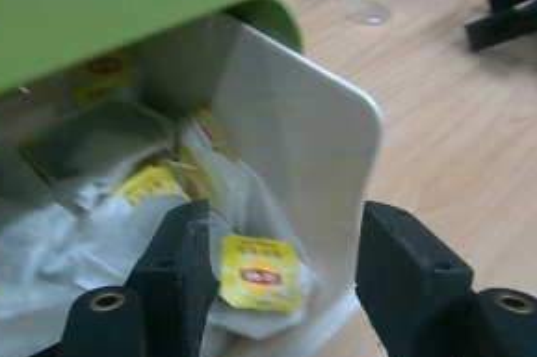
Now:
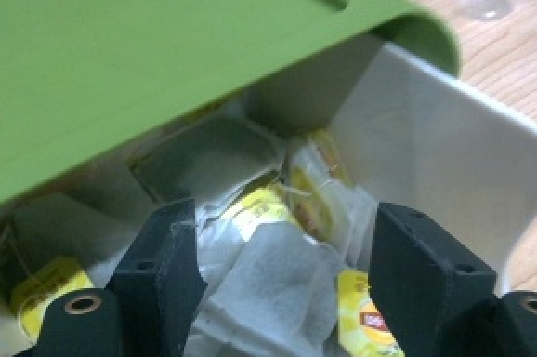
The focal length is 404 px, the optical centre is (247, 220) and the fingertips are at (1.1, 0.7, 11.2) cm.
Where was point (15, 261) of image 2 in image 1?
out of view
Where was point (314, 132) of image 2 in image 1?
[198, 113]
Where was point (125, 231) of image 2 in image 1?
[12, 208]
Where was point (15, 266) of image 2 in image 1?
out of view
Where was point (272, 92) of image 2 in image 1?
[159, 77]
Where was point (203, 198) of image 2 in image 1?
[92, 175]
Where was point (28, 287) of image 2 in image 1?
out of view
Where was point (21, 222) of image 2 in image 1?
out of view
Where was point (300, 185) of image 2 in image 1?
[188, 161]
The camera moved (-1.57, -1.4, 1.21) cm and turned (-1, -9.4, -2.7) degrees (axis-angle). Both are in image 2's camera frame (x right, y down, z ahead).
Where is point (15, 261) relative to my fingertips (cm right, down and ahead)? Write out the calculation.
In image 1: out of view, so can't triangulate
Estimated depth ≈ 13.6 cm
Right of the camera = (x - centre x) * depth / focal length = (15 - 247) * 13.6 / 404 = -7.8 cm
Down from the camera = (y - centre y) * depth / focal length = (261 - 220) * 13.6 / 404 = 1.4 cm
Offset = (right, down, depth) - fingertips = (-7.8, 1.4, 13.6) - (1.1, 0.7, 11.2) = (-8.9, 0.7, 2.4) cm
Between the fingers? no
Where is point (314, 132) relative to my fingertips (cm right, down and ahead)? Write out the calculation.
In image 1: (198, 113)
Lens distortion: small
Corrected for the turn = (198, 113) rotated by (1, 9.4, 2.7) degrees = (270, 105)
Shift in x = 270 - 314 = -44 px
Pixels from centre = 270 - 247 = 23 px
Depth = (focal length * move right - pixels from centre * move ahead) / shift = (404 * (-1.57) - 23 * 1.21) / (-44) = (-634.28 - 27.83) / (-44) = -662.11 / (-44) = 15.0 cm
Right of the camera = (x - centre x) * depth / focal length = (314 - 247) * 15.0 / 404 = 2.5 cm
Down from the camera = (y - centre y) * depth / focal length = (132 - 220) * 15.0 / 404 = -3.3 cm
Offset = (right, down, depth) - fingertips = (2.5, -3.3, 15.0) - (1.1, 0.7, 11.2) = (1.4, -4.0, 3.8) cm
Between the fingers? no
